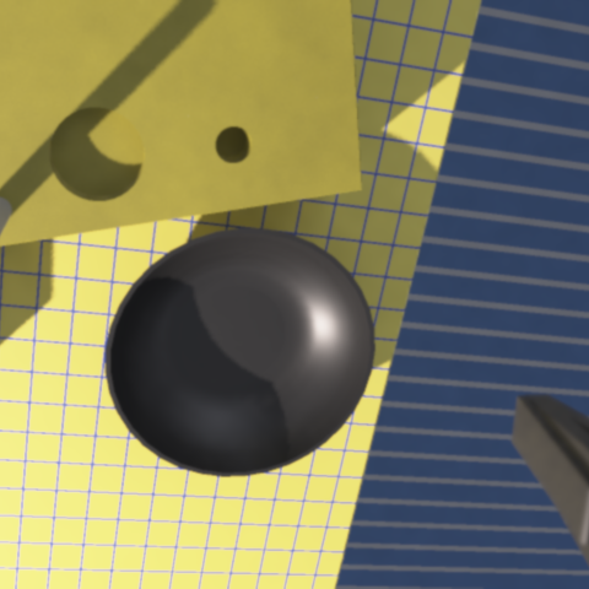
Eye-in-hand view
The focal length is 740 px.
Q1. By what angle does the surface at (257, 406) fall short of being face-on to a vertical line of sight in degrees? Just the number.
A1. 32

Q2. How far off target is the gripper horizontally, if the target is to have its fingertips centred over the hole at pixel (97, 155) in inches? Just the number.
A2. 1

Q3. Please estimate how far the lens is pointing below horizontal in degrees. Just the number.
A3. 66

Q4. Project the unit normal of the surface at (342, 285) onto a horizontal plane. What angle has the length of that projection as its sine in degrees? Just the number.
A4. 61

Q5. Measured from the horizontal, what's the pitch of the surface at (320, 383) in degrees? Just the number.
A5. 45

